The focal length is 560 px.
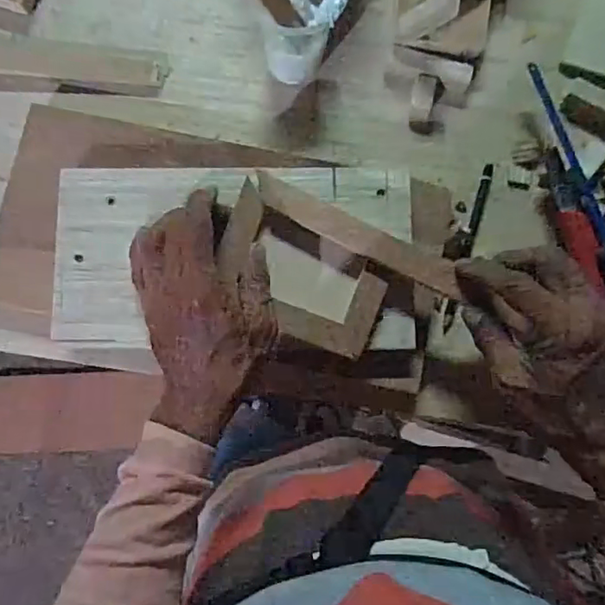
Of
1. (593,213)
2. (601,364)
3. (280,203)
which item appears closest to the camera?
(601,364)

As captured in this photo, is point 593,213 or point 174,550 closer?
point 174,550

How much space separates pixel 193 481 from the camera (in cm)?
34.1

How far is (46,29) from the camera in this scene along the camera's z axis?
457 millimetres

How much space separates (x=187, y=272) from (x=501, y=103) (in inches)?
12.17

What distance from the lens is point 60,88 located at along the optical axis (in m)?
0.45

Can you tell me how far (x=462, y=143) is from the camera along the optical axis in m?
0.46

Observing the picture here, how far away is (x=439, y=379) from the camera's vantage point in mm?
441

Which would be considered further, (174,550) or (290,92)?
(290,92)

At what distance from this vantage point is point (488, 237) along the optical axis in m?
0.45

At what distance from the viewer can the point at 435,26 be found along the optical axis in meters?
0.43

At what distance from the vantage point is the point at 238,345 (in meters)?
0.35

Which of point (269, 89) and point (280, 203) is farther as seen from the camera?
point (269, 89)

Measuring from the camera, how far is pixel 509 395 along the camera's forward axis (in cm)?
34.3

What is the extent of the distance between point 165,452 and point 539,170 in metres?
0.36

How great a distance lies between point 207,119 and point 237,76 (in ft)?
0.15

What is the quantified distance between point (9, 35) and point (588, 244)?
49.8cm

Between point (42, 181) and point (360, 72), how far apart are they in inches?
10.87

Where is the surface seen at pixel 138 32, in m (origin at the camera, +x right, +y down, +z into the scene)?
(-0.139, -0.230, 0.461)

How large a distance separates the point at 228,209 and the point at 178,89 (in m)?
0.14

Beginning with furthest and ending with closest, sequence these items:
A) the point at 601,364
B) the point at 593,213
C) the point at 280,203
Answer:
1. the point at 593,213
2. the point at 280,203
3. the point at 601,364

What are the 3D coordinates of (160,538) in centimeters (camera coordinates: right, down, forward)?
(-8.2, 13.6, 32.2)

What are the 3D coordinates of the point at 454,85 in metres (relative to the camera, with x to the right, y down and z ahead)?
(0.124, -0.178, 0.458)
